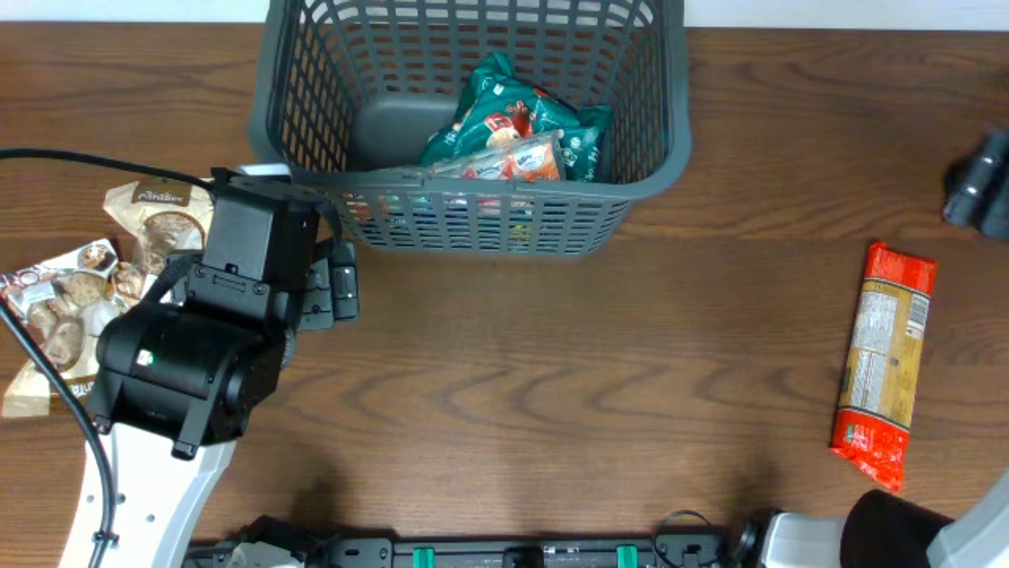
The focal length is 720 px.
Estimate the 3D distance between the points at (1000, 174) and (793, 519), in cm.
34.9
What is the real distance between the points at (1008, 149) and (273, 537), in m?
0.674
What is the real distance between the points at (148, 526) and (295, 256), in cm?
17.2
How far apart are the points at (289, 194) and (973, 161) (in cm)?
45.1
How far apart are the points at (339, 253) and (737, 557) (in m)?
0.495
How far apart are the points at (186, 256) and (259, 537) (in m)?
0.284
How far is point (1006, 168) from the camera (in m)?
0.463
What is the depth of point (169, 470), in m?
0.374
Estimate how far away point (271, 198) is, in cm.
42.2
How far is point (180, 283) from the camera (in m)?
0.560
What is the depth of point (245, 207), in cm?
41.8
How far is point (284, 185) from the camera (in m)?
0.470
